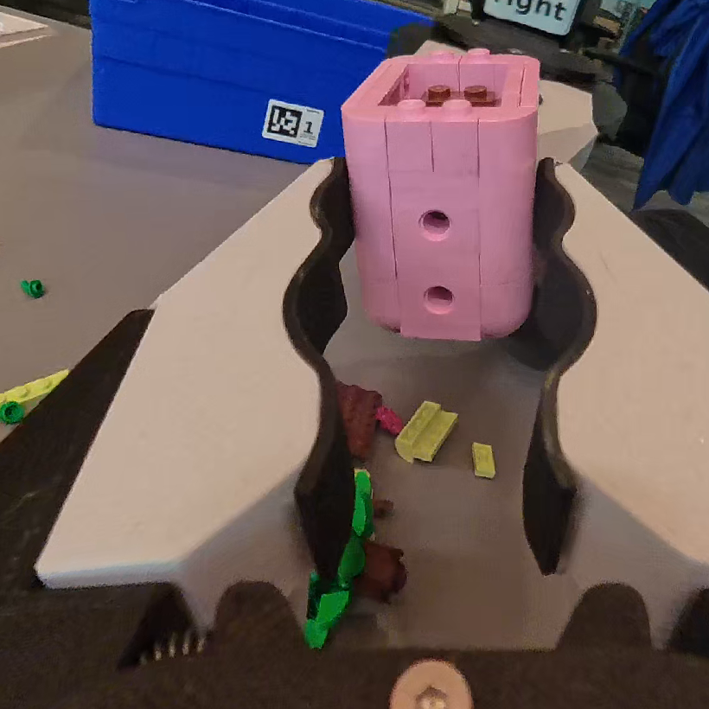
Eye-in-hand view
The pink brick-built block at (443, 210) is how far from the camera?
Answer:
12.6 cm.
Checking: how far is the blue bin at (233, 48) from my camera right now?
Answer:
45.7 cm.
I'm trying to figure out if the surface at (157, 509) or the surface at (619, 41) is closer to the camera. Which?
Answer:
The surface at (157, 509).
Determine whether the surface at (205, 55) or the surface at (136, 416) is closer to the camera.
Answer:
The surface at (136, 416).
